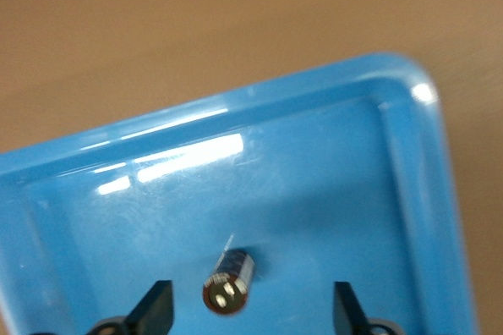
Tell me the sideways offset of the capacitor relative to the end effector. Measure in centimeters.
1.8 centimeters to the left
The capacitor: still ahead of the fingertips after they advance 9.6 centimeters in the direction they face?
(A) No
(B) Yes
(A)
